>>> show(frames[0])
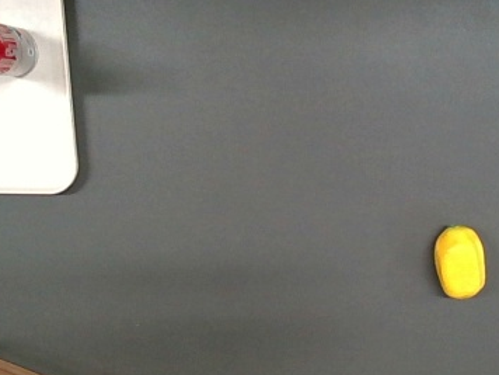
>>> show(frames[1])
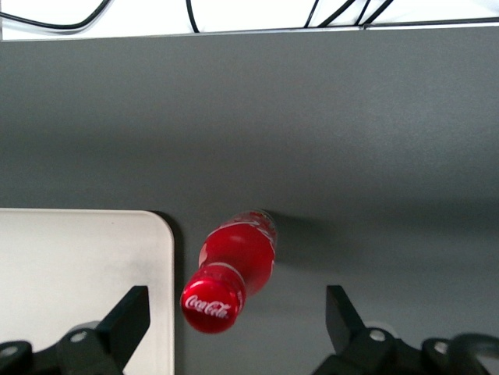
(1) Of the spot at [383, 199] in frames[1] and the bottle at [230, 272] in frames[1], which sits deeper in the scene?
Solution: the spot at [383, 199] in frames[1]
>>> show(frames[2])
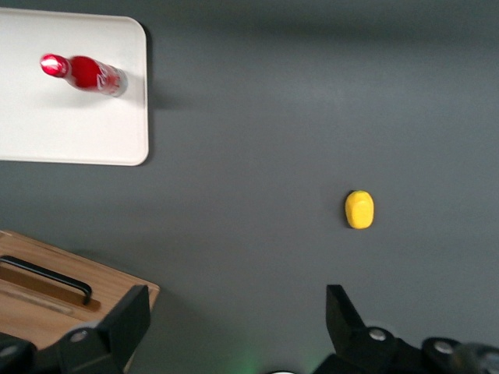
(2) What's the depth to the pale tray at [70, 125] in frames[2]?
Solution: 571 millimetres
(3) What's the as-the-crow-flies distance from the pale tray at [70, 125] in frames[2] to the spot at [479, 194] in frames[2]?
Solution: 843 millimetres
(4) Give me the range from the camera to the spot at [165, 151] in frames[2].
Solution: 589 millimetres
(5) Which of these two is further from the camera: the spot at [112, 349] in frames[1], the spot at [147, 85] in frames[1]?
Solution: the spot at [147, 85] in frames[1]
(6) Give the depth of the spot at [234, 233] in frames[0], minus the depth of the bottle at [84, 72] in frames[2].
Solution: 190 millimetres
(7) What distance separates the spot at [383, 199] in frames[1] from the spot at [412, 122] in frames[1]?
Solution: 81 millimetres
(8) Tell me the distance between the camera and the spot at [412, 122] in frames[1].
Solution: 298 millimetres
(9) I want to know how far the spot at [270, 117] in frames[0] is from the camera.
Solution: 592 millimetres
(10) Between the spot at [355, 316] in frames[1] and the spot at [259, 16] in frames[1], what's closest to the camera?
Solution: the spot at [355, 316] in frames[1]
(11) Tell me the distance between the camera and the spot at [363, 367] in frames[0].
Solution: 613 millimetres
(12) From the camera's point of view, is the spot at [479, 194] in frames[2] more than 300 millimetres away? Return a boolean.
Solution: true
